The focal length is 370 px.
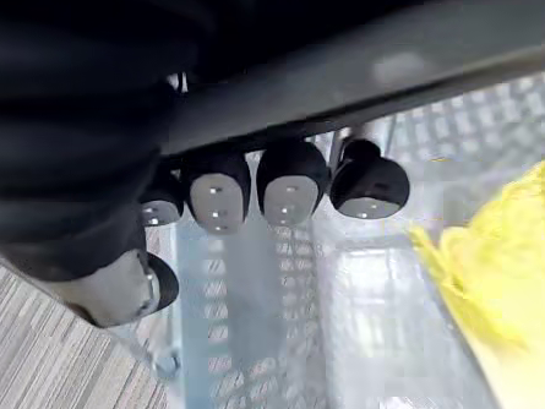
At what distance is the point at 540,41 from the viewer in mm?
60

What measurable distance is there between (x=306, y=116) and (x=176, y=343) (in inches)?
5.73

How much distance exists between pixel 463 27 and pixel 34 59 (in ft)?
0.20

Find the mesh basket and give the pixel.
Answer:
(251, 342)

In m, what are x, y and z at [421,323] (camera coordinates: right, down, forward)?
(0.115, 0.094, 0.303)

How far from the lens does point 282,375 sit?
258 mm

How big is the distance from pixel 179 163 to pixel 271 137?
0.03 metres

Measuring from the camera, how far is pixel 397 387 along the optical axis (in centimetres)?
29.5

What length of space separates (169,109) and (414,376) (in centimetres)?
30.1

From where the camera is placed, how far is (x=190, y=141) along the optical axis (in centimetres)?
8.4

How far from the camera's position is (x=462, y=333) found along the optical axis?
28.6 centimetres

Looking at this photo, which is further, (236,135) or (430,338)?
(430,338)

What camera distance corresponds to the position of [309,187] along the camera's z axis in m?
0.09

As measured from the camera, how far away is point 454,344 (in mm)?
288

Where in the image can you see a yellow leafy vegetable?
(534, 320)

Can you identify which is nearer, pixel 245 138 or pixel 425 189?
pixel 245 138

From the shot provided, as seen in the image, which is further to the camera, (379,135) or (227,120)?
(379,135)

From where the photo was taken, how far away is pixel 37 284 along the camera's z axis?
69 mm

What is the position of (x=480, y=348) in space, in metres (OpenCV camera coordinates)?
(0.130, 0.092, 0.248)
